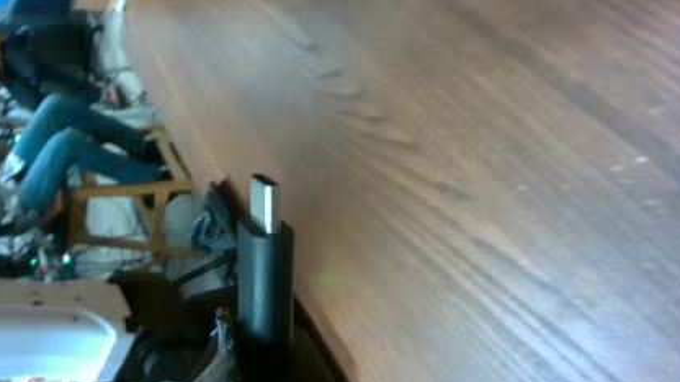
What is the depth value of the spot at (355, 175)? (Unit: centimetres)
About 41.2 cm.
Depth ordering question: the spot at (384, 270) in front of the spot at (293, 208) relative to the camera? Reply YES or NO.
YES.
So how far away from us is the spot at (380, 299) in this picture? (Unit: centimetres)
About 40.6 cm.
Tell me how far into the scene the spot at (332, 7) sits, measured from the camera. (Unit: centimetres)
About 41.1 cm.
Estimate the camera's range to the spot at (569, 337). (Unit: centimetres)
About 29.7 cm.
